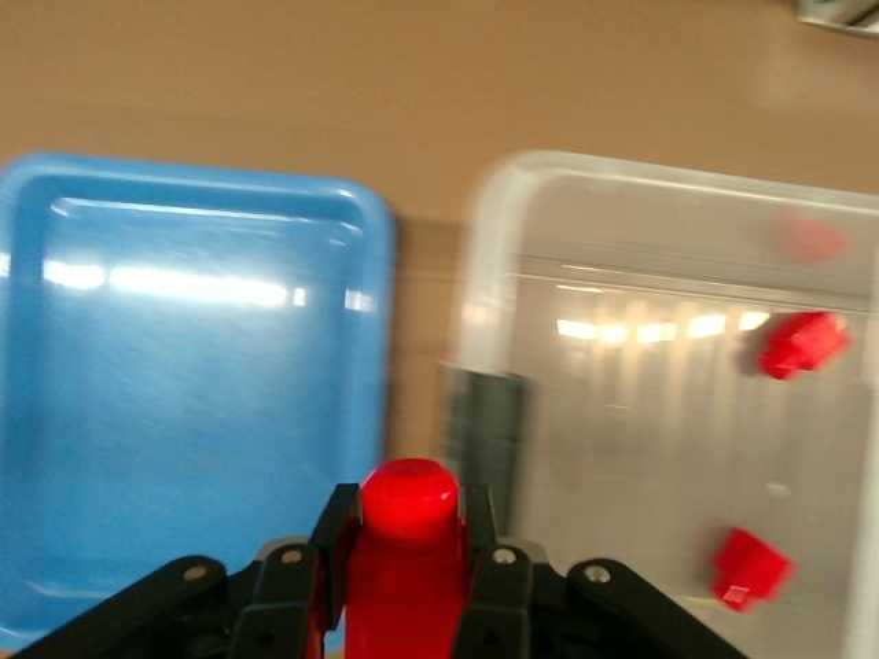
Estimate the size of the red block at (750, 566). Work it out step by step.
Real size: about 5.7 cm
Opposite edges: (725, 606), (765, 543)
Apparent size = sqrt((765 - 725)^2 + (606 - 543)^2) = 75 px
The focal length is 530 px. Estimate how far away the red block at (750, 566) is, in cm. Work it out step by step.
Distance = focal length * real size / apparent size = 530 * 5.7 / 75 = 40.3 cm
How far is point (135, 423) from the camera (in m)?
0.379
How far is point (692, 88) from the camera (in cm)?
41.6
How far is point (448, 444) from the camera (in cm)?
24.2
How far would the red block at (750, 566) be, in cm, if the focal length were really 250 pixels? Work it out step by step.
Distance = focal length * real size / apparent size = 250 * 5.7 / 75 = 19.0 cm
